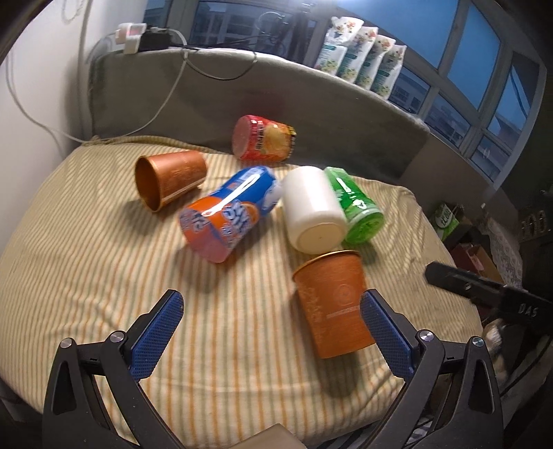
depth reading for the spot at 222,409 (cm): 12
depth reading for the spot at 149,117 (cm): 34
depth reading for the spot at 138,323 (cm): 7
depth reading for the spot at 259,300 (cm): 20
